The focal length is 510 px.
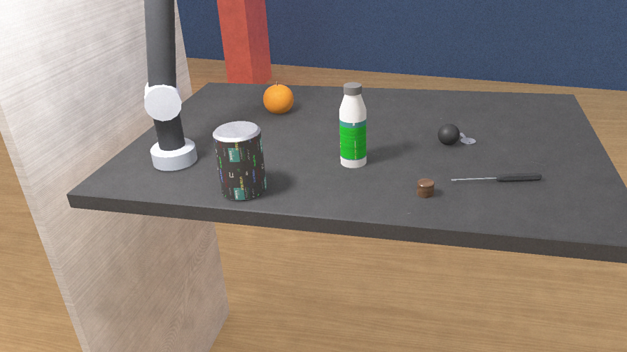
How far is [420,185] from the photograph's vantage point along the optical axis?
78.8 cm

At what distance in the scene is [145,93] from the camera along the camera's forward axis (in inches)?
33.90

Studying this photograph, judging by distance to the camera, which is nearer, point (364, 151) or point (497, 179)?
point (497, 179)

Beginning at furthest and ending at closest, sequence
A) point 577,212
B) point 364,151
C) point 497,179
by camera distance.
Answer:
point 364,151 → point 497,179 → point 577,212

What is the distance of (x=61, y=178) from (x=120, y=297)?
34.1 centimetres

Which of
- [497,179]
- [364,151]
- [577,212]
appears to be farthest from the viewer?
[364,151]

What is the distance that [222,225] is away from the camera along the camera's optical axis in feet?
7.42

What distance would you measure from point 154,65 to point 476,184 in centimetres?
55.9

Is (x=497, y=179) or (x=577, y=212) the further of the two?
(x=497, y=179)

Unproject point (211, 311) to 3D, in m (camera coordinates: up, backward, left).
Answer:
(-0.434, -1.632, 0.325)

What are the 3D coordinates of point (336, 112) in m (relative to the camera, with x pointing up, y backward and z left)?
(0.139, -1.123, -0.051)

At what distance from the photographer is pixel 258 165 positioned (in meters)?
0.80

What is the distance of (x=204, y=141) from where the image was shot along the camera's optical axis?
102.4 centimetres

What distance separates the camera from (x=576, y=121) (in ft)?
3.34

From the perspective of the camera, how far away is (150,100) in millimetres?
849

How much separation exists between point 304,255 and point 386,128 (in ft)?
3.63

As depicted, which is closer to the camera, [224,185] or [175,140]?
[224,185]

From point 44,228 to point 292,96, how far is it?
1.796ft

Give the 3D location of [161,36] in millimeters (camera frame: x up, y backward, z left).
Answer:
(223, -817, 243)

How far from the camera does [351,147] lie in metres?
0.88

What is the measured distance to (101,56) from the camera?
1017 mm

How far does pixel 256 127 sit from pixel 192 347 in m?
0.97

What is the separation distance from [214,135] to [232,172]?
0.206 ft
